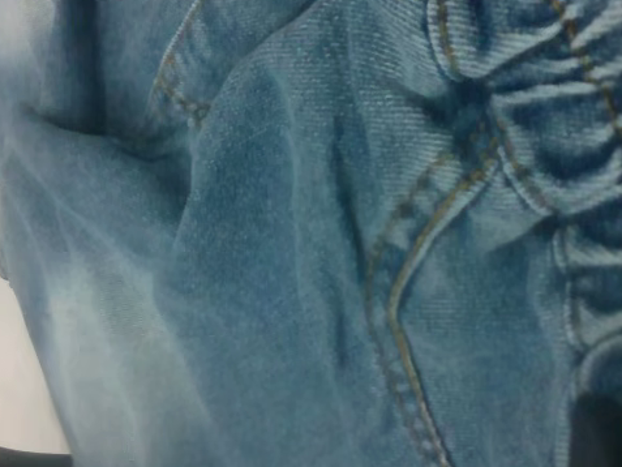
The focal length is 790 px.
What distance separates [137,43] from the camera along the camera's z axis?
0.928ft

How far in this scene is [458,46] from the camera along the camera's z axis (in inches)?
5.05

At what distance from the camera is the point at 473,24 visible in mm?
125

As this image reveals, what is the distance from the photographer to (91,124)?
0.317 meters

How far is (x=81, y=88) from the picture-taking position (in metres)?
0.313

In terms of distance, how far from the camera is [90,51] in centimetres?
30.8

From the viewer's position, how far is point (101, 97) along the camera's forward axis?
0.312 m

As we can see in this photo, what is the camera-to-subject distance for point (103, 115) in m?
0.314

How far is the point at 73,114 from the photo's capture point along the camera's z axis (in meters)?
0.318
